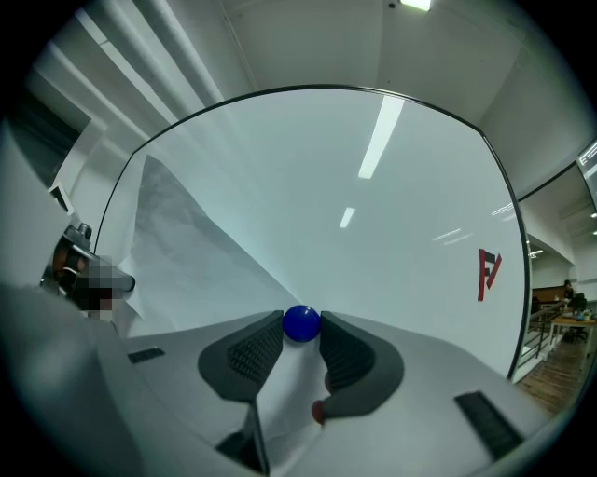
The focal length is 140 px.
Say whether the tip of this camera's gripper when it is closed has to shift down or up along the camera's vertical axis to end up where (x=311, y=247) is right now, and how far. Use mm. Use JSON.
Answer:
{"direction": "up", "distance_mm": 46}

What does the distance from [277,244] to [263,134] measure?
161 mm

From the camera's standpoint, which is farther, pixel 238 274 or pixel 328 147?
pixel 328 147

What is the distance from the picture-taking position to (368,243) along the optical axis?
0.113 m

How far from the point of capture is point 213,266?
4.92 inches

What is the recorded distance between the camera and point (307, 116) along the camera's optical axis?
0.547ft

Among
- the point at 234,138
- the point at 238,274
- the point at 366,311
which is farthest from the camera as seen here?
the point at 234,138

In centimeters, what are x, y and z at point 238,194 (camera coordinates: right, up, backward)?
(-6.9, 5.1, -14.5)

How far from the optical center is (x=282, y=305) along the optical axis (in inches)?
4.33

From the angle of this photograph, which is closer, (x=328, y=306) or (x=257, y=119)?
(x=328, y=306)

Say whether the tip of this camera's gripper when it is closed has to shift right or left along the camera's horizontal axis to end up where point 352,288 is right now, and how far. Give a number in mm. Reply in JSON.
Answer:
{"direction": "right", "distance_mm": 49}

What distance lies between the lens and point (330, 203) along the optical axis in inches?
5.00

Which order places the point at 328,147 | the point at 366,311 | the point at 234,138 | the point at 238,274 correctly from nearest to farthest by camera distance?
the point at 366,311
the point at 238,274
the point at 328,147
the point at 234,138

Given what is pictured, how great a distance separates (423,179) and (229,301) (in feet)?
0.784

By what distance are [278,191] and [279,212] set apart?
0.080 feet

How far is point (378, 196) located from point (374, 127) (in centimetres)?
11.6

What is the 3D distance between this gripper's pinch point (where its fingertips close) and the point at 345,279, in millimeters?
49

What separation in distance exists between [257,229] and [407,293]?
0.145 m

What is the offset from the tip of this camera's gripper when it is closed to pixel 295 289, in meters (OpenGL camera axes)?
(0.003, 0.012, -0.006)

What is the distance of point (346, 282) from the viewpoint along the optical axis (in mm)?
108

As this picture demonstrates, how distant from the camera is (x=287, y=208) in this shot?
13.2cm

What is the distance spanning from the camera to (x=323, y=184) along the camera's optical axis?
133 mm

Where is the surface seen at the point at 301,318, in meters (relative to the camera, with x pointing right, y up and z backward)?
(0.001, -0.062, -0.102)

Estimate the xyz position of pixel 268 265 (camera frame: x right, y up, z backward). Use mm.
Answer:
(-28, -22, -120)

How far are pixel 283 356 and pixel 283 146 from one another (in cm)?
22.1

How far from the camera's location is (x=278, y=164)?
0.148 meters

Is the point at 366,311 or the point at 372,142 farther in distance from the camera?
the point at 372,142
